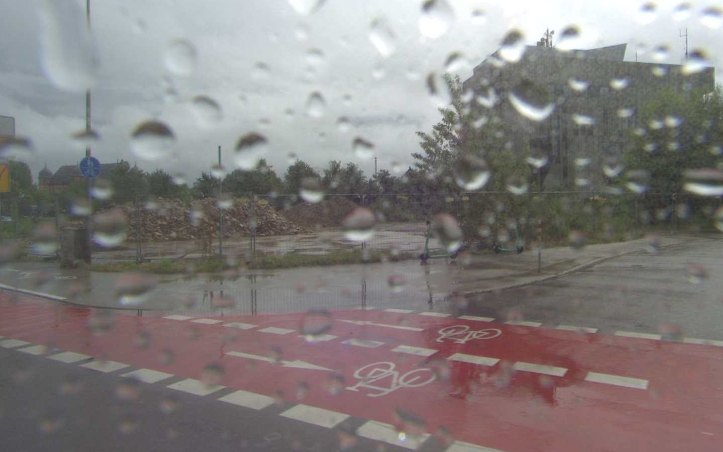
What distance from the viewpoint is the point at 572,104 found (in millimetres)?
73709

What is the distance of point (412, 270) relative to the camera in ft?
42.6

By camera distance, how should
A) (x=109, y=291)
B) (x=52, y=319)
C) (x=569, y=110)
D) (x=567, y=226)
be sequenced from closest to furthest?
1. (x=52, y=319)
2. (x=109, y=291)
3. (x=567, y=226)
4. (x=569, y=110)

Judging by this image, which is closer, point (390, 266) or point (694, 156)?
point (390, 266)

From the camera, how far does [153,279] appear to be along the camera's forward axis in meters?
12.2

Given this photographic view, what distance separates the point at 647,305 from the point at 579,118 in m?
74.8

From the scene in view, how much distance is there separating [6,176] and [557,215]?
20.1 meters

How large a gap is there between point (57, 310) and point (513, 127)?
71233 millimetres

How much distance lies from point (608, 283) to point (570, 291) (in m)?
1.53

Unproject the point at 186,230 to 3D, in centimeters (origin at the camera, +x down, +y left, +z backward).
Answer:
(19, 969, -2836)

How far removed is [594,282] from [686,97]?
983 inches

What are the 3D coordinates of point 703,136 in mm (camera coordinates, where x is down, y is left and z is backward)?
(-5191, -20576, -28073)

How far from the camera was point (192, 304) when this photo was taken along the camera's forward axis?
8.83 meters

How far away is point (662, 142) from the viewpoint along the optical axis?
2800 centimetres

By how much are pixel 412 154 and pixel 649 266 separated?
8.75 meters

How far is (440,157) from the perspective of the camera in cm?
1764

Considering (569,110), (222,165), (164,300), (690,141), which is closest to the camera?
(164,300)

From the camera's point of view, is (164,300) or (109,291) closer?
(164,300)

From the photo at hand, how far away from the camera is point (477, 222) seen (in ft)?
58.3

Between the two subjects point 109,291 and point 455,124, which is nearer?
point 109,291

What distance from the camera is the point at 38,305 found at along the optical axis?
8976mm

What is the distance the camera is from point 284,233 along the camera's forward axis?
101ft

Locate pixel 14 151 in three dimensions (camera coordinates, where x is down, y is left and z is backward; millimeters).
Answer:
(-2610, 12426, -18719)
